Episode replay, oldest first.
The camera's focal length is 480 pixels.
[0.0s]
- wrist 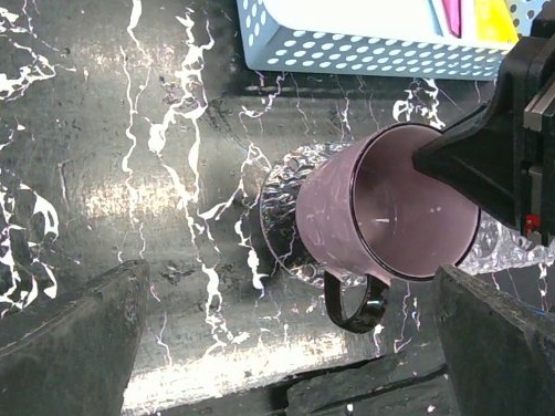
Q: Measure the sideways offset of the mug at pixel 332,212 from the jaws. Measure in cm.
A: right by 2 centimetres
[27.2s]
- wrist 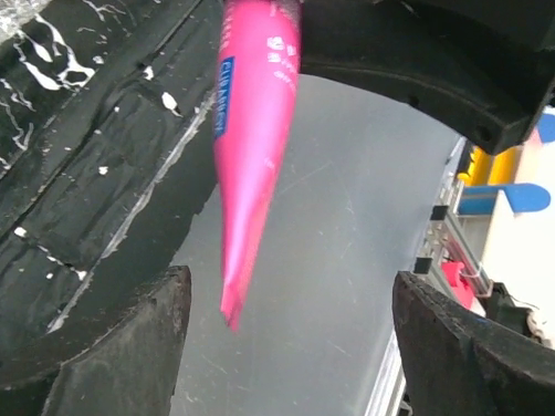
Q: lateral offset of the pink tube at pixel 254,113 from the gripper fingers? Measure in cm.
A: left by 1 centimetre
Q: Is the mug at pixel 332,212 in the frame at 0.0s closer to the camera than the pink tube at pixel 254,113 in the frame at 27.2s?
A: no
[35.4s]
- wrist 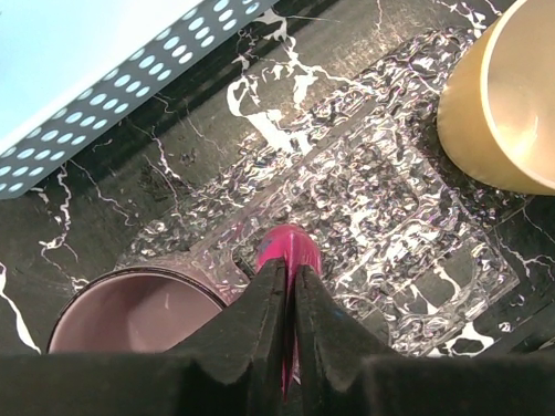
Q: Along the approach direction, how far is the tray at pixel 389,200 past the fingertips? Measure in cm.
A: 10 centimetres
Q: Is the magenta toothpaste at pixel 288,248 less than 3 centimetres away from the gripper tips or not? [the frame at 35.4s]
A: yes
